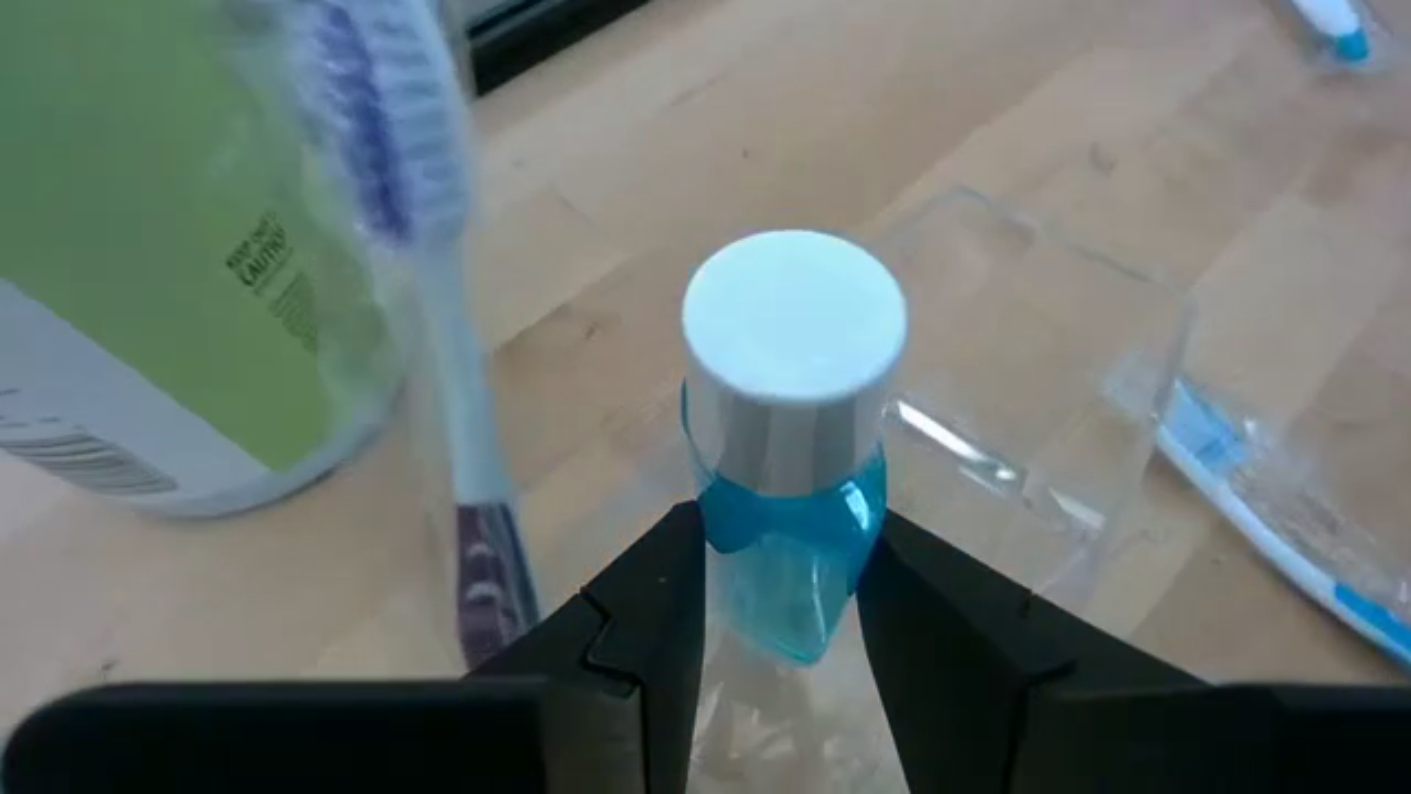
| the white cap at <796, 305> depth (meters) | 0.07 |
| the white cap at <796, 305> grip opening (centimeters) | 2 |
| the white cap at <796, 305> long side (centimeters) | 3 |
